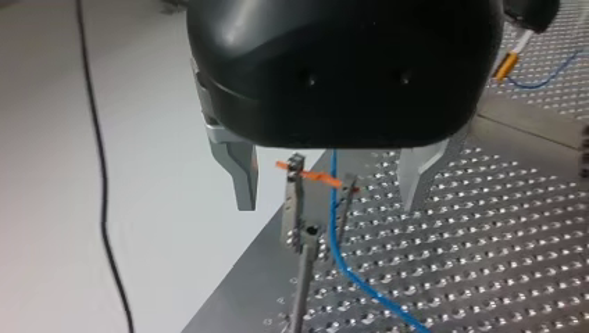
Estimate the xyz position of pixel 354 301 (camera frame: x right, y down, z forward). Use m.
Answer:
(0.043, 0.095, 0.329)

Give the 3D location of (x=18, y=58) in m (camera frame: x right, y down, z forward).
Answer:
(-1.196, -0.515, 1.800)

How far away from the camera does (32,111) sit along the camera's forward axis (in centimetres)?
155.3

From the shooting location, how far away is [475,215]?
0.405 m

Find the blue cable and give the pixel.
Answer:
(334, 221)

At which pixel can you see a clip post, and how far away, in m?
(299, 208), 0.211 m

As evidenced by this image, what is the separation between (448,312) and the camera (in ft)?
1.074

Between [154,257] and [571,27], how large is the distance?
1.074 meters

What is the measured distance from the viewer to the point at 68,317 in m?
1.013

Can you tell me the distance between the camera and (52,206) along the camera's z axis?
4.091ft

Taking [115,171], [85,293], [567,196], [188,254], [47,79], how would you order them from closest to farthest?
[567,196]
[85,293]
[188,254]
[115,171]
[47,79]

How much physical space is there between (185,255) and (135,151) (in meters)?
0.482

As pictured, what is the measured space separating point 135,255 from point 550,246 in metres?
1.029

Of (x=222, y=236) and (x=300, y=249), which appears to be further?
(x=222, y=236)

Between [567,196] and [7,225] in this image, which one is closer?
[567,196]

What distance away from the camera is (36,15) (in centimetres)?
208.2

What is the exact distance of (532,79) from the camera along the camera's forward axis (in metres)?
0.594

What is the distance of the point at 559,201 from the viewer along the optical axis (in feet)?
1.406

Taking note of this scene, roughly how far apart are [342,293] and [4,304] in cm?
103.9
